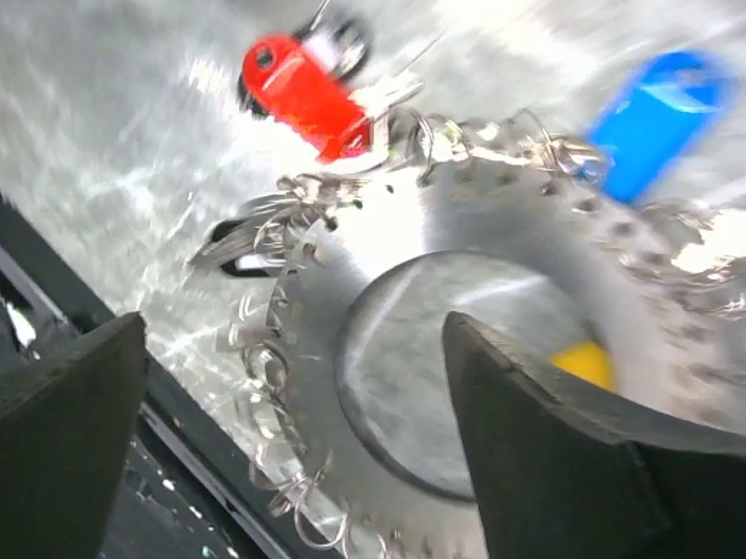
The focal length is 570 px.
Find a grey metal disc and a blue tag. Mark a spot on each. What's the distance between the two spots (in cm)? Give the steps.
Grey metal disc: at (557, 230), depth ≈ 16.8 cm
Blue tag: at (679, 93), depth ≈ 15.0 cm
Difference in the image plane ≈ 4.4 cm
Depth difference = 16.8 - 15.0 = 1.8 cm
Straight-line distance = √(difference in the image plane² + depth difference²) = √(4.4² + 1.8²) = 4.8 cm
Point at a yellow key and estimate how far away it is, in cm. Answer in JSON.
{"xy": [586, 360], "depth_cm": 16.9}
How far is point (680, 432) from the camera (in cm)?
7.3
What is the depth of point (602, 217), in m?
0.163
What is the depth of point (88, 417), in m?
0.112
